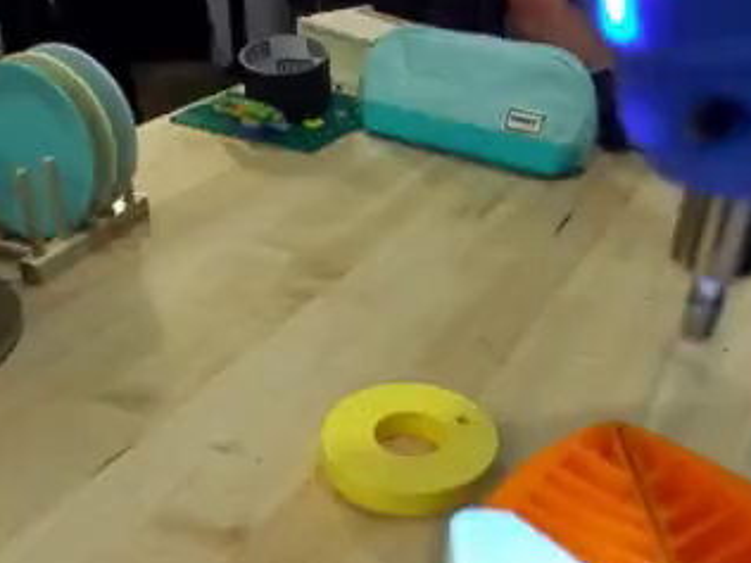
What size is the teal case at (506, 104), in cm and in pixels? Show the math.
Actual size ≈ 22.2 cm
Edge pixels: (362, 80), (594, 119)
Size in pixels = √((594 − 362)² + (119 − 80)²) = 235 px
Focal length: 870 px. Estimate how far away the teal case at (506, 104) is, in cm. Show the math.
Distance from the camera = focal length × actual size ÷ size in pixels = 870 × 22.2 ÷ 235 = 82.2 cm
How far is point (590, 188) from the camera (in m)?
0.747
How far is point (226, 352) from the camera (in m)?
0.515
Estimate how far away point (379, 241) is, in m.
0.646
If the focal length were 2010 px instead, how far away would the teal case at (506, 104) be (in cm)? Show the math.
Distance from the camera = focal length × actual size ÷ size in pixels = 2010 × 22.2 ÷ 235 = 189.9 cm
